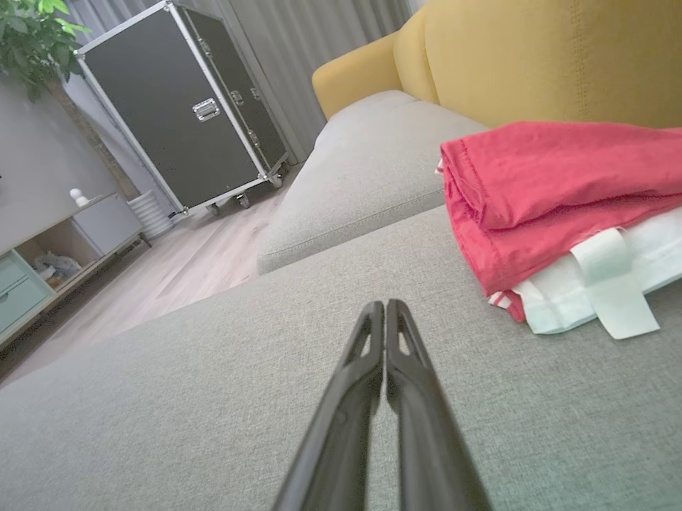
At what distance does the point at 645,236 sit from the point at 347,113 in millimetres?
2118

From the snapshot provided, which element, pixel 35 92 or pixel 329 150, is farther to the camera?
pixel 35 92

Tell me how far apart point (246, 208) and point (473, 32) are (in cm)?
222.7

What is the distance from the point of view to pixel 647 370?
0.480ft

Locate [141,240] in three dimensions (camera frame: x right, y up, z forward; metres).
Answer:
(-1.729, 0.119, 3.258)

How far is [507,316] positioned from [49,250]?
312.5cm

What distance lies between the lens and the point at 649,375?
0.144 m

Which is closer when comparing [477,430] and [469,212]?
[477,430]

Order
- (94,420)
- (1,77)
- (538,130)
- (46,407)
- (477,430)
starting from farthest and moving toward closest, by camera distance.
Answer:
(1,77), (46,407), (94,420), (538,130), (477,430)

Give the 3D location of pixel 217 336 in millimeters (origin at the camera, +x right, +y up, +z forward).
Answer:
(-118, -79, 346)

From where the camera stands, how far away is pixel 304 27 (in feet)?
10.546

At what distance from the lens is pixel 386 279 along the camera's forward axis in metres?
0.302

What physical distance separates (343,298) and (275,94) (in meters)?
3.551

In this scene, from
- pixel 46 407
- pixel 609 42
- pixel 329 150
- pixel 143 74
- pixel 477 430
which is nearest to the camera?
pixel 477 430

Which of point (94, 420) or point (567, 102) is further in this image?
point (567, 102)

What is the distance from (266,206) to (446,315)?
247.0 cm

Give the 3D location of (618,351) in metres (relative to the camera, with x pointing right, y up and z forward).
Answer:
(0.142, -0.049, 0.160)

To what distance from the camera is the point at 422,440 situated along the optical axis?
0.059m

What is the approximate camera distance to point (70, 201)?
2888mm

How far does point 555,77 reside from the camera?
49.9cm

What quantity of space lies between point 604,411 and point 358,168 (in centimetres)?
69.0

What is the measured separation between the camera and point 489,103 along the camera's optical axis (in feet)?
2.648

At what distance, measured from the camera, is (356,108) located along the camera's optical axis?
7.254 ft
